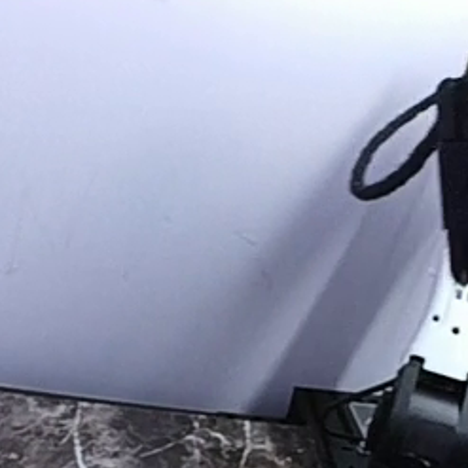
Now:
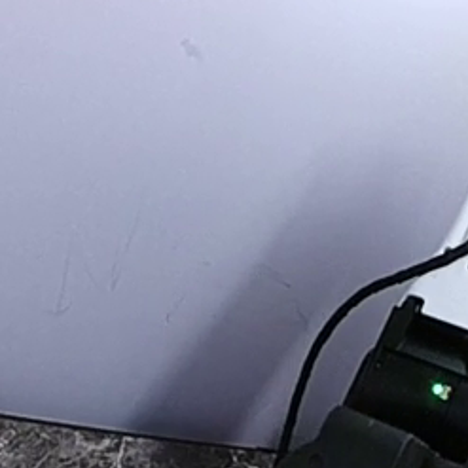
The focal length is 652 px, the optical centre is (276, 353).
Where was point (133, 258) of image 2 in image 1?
[89, 213]
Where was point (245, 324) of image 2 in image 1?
[206, 283]
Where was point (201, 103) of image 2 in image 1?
[166, 50]
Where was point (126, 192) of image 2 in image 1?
[83, 143]
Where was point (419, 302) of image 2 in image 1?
moved
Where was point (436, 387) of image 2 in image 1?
moved
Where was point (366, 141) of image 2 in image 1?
[337, 94]
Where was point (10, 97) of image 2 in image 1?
out of view
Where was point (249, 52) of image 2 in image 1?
out of view
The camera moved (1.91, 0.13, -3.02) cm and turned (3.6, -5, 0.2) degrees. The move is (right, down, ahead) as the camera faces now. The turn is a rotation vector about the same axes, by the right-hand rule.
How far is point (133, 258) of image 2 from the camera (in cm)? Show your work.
Same point in image 1: (89, 213)
Lens distortion: too large to triangulate
Estimated depth ≈ 66.6 cm
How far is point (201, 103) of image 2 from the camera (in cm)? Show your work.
Same point in image 1: (166, 50)
Lens distortion: too large to triangulate
Estimated depth ≈ 60.7 cm
